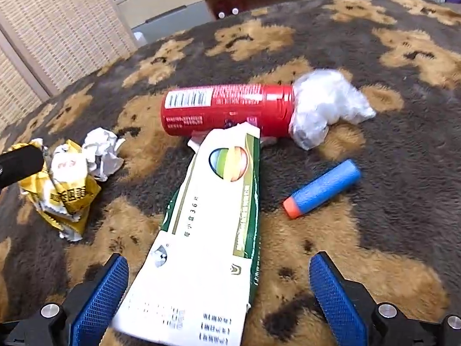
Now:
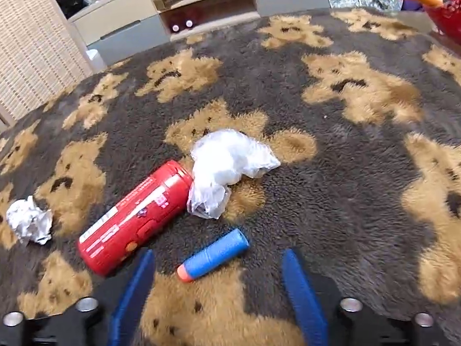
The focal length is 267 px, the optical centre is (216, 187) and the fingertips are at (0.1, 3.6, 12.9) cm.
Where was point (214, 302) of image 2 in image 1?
[326, 238]
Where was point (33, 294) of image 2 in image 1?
[86, 245]
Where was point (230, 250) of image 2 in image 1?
[344, 181]
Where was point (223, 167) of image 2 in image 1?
[327, 101]
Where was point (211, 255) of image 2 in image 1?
[323, 186]
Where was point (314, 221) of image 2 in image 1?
[413, 162]
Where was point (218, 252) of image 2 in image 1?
[331, 182]
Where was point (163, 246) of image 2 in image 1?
[261, 183]
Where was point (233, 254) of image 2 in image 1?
[347, 185]
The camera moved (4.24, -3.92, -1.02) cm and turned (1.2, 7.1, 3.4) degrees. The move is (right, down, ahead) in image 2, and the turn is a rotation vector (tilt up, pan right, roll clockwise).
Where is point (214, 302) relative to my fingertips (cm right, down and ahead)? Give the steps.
Match in image 1: (326, 238)
Lens distortion: too large to triangulate
Depth by eye ≈ 14.1 cm
Right of the camera ≈ -0.1 cm
Down from the camera ≈ 6.5 cm
Offset = (right, down, depth) - fingertips = (-0.1, 6.5, 14.1) - (0.1, 3.6, 12.9) = (-0.2, 2.9, 1.2) cm
Would the fingertips close on that exact spot? no
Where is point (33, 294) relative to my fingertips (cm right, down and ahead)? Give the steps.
Match in image 1: (86, 245)
Lens distortion: too large to triangulate
Depth by eye ≈ 17.9 cm
Right of the camera ≈ -16.0 cm
Down from the camera ≈ 9.4 cm
Offset = (right, down, depth) - fingertips = (-16.0, 9.4, 17.9) - (0.1, 3.6, 12.9) = (-16.1, 5.8, 5.0) cm
Would the fingertips close on that exact spot? no
